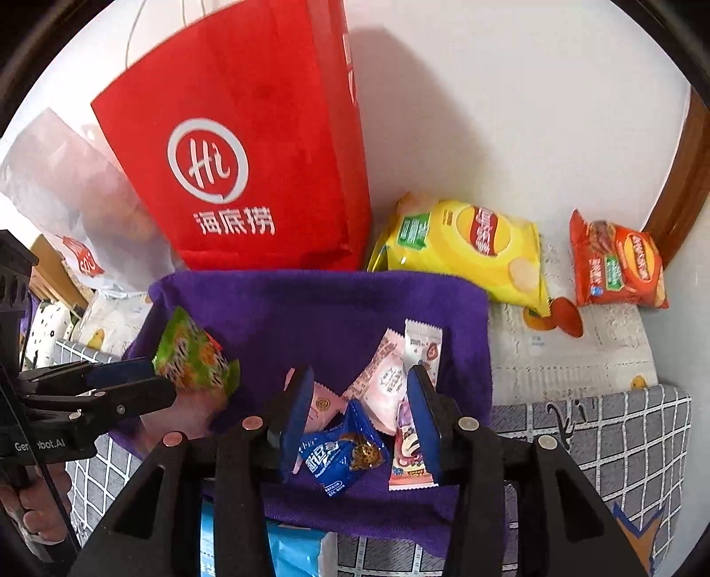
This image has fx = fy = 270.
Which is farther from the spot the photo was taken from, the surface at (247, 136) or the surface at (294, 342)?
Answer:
surface at (294, 342)
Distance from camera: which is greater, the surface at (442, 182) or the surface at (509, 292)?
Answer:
surface at (442, 182)
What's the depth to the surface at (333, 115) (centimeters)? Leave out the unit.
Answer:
14.6
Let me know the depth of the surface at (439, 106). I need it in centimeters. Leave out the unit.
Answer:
21.4
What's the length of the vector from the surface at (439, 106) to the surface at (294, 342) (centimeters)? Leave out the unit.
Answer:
27.1
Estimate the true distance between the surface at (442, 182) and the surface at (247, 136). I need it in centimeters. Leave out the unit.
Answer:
21.8
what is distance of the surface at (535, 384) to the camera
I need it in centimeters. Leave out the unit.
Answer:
19.9
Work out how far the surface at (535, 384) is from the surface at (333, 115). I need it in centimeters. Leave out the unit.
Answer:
26.5
